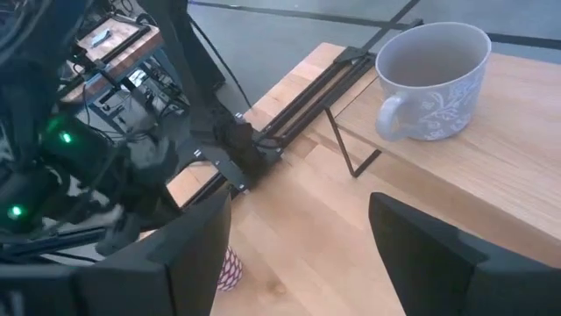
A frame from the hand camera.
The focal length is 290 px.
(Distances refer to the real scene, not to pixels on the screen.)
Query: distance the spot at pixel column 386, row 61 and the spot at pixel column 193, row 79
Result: My estimate is 28.8 centimeters.
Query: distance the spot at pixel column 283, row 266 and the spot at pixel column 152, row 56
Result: My estimate is 162.0 centimeters.
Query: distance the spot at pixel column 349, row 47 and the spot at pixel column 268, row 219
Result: My estimate is 46.8 centimeters.
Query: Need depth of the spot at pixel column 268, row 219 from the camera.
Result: 52.7 centimeters, roughly.
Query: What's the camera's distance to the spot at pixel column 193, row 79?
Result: It's roughly 44.6 centimeters from the lens.
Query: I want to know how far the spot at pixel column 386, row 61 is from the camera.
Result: The depth is 31.5 centimeters.
